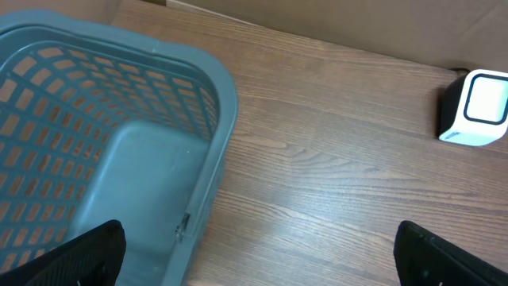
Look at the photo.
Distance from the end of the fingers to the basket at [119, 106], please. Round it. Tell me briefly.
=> Roughly 43 cm.
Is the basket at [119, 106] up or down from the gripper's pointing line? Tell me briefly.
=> Move the gripper down.
